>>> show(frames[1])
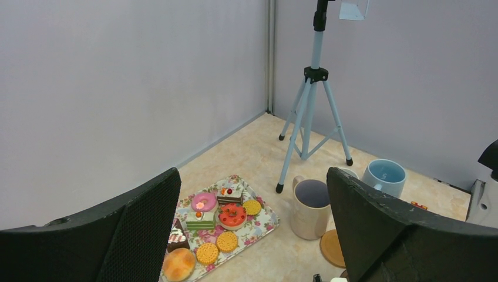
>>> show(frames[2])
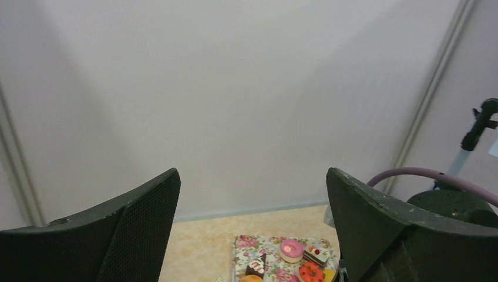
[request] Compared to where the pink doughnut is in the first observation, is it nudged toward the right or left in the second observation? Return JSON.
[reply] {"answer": "right"}
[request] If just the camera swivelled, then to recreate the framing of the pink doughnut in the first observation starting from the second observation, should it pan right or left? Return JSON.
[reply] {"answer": "right"}
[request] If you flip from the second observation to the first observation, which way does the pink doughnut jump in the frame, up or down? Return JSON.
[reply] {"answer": "up"}
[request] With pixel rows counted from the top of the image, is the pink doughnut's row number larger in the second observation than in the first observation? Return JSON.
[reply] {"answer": "yes"}
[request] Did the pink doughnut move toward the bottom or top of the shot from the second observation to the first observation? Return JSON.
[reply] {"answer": "top"}
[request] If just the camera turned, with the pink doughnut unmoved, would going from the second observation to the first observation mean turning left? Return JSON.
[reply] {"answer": "no"}
